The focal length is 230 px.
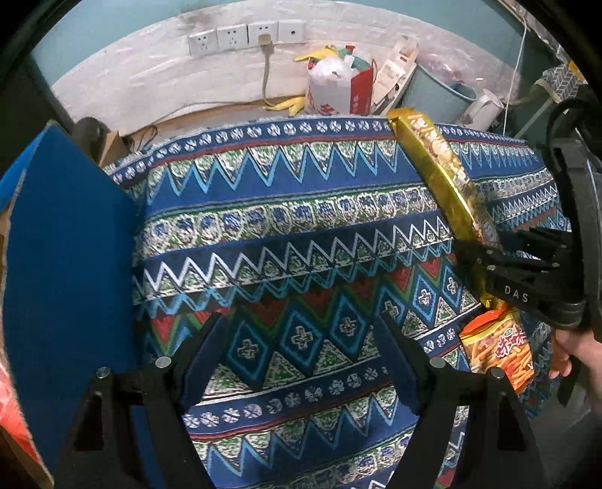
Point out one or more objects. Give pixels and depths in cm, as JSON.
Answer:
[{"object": "white-and-red shopping bag", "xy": [338, 90], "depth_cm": 45.9}, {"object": "teal bin", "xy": [436, 94], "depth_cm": 48.2}, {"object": "patterned blue cloth", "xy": [301, 210], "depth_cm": 17.1}]

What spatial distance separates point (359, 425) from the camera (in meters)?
0.130

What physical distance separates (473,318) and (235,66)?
0.804 metres

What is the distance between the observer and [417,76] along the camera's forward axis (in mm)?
487

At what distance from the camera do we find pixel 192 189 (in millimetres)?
156

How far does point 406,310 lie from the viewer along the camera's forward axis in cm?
16.4

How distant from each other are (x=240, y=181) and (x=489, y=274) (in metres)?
0.195

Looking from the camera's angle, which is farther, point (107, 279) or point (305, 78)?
point (305, 78)

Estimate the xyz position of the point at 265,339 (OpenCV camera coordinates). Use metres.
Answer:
(-0.022, 0.055, 0.139)

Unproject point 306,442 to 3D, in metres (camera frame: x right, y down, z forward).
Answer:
(0.005, 0.129, 0.119)

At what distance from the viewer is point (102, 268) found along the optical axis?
0.342 feet

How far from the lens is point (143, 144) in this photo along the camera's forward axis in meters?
0.622

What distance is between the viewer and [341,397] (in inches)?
5.37

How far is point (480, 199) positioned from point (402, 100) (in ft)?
2.286

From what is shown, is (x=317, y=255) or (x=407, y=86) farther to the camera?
(x=407, y=86)

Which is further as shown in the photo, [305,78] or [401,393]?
[305,78]

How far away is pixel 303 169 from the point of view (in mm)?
178

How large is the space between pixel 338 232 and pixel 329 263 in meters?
0.026
